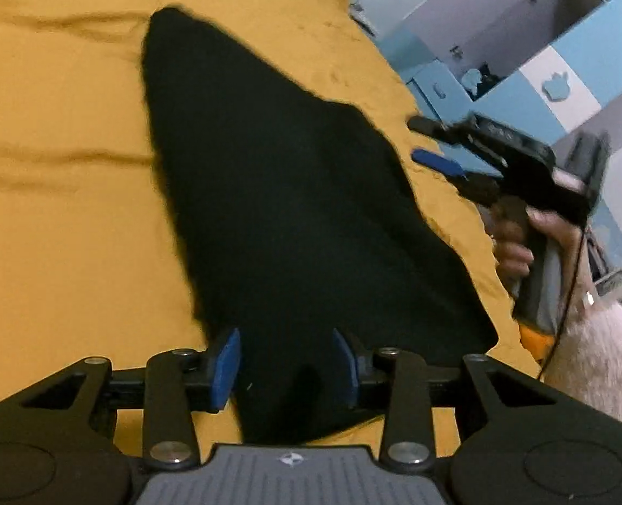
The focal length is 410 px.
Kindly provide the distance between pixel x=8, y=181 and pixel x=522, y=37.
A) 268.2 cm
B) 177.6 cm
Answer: A
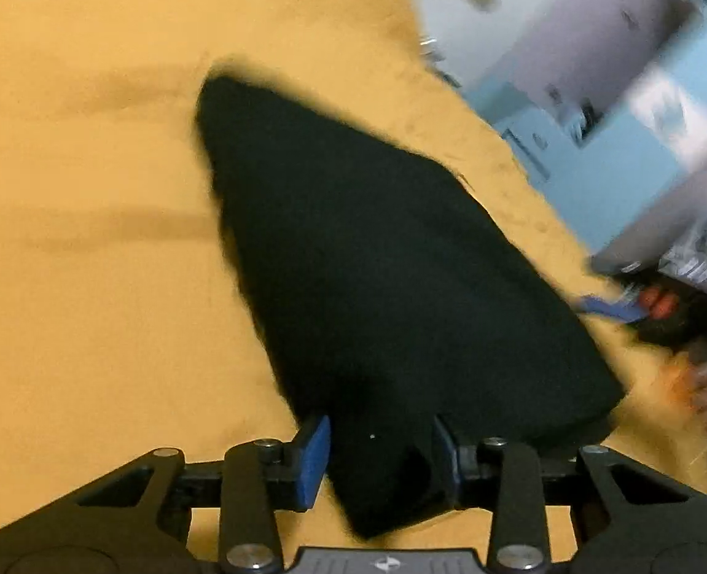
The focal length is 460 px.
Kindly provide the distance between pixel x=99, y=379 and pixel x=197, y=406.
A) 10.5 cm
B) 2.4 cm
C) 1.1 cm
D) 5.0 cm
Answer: D
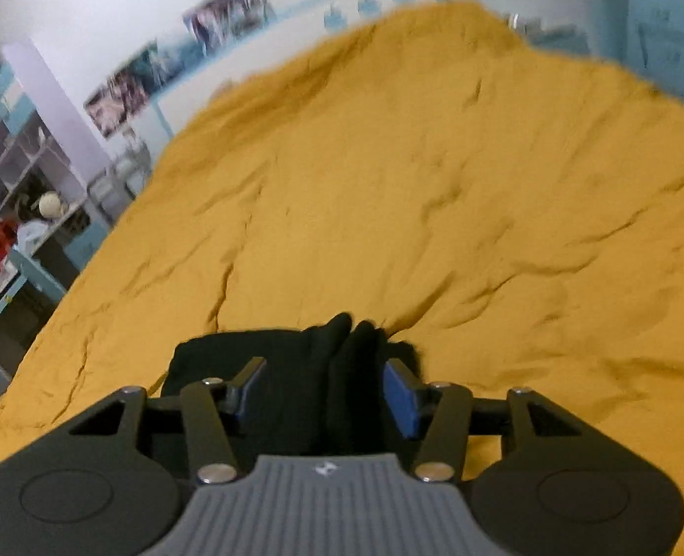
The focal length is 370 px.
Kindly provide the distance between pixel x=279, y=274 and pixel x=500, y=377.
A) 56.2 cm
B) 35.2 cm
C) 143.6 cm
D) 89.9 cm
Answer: B
